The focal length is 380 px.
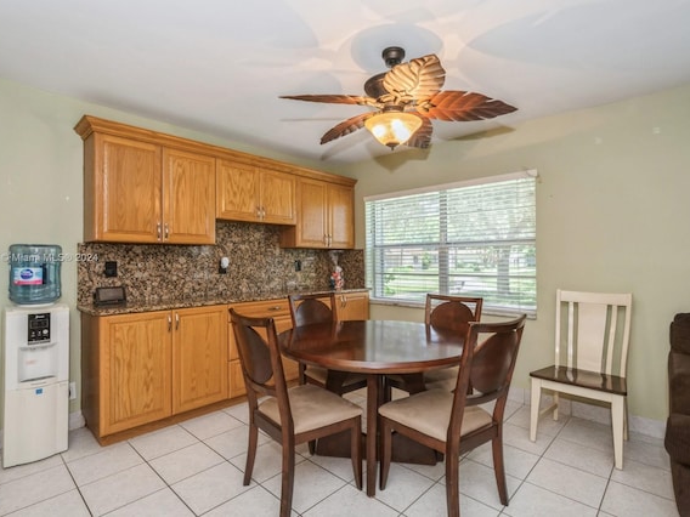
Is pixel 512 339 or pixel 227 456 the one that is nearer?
pixel 512 339

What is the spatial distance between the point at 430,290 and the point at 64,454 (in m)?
3.31

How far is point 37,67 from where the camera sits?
231 cm

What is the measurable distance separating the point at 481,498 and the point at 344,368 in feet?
3.50

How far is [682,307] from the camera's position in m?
2.68

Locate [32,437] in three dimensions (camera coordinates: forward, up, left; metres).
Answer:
(2.28, -1.12, 1.96)

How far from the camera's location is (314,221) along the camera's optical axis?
164 inches

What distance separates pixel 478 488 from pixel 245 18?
2.75 m

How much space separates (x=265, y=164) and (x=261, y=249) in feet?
2.98

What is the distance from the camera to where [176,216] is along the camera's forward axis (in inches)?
119

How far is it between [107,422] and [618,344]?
3698mm

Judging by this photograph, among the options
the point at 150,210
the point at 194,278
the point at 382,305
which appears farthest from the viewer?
the point at 382,305

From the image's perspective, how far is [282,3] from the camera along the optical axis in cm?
176

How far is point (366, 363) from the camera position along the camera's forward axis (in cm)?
174

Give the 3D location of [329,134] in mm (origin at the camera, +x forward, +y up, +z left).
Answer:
(2328, 771, 97)

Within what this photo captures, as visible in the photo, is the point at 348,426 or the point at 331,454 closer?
the point at 348,426

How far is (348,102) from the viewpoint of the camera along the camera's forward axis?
1.95 m

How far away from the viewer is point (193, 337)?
291cm

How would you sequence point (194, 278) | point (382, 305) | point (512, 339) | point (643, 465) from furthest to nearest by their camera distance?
1. point (382, 305)
2. point (194, 278)
3. point (643, 465)
4. point (512, 339)

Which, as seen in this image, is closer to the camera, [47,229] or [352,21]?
[352,21]

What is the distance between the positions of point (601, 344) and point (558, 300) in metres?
0.42

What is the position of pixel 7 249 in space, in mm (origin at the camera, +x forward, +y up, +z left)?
(2502, 63, 2320)

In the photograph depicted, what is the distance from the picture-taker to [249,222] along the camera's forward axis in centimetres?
376
